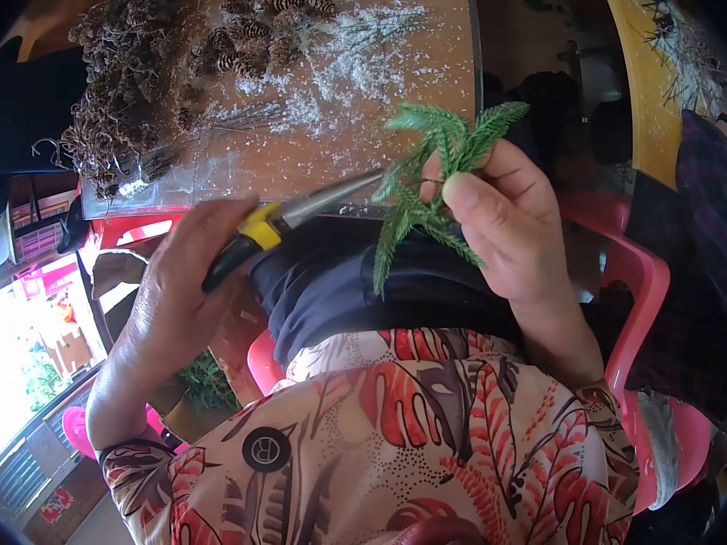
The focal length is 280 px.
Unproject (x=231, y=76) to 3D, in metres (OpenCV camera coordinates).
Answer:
(-0.149, -0.227, 0.236)

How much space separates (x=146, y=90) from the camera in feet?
0.761

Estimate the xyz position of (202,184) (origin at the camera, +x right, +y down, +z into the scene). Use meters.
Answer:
(-0.195, -0.109, 0.288)

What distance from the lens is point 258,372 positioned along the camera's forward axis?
1.347 feet

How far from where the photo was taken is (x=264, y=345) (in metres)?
0.419

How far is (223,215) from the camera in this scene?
0.154 m

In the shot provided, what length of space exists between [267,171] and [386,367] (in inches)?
8.77

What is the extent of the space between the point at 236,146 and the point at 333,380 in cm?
25.9

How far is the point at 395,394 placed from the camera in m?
0.201

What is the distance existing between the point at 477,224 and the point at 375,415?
153 mm

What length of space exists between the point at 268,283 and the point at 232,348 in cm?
16.2

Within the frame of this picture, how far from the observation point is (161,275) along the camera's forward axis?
0.425ft

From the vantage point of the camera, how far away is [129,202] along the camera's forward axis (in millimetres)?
329

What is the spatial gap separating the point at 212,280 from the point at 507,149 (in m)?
0.185

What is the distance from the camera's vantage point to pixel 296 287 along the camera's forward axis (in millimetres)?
392

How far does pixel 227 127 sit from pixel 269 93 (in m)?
0.062

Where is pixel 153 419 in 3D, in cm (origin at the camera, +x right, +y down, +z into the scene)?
(-69.9, 48.6, 63.9)

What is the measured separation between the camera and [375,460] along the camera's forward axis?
16.2 cm
